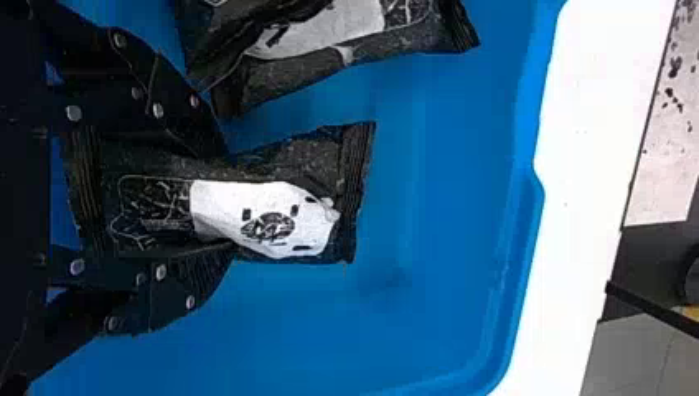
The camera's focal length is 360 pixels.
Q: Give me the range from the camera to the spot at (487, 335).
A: 190 mm
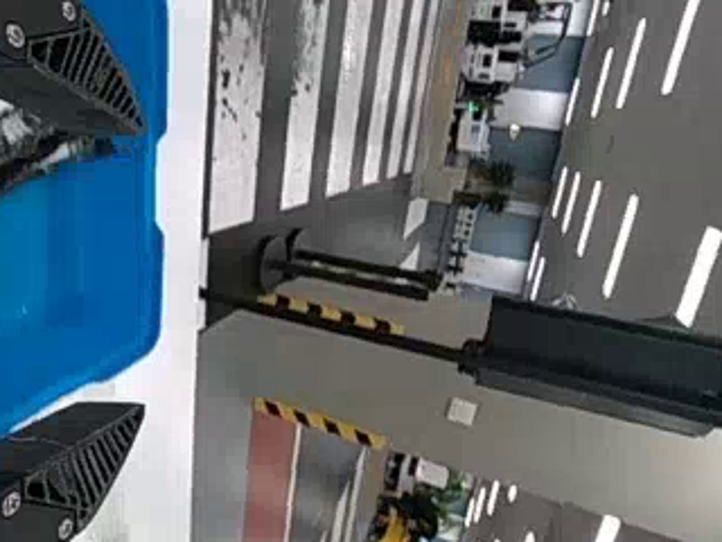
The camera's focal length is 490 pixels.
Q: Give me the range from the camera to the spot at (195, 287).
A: 637 mm
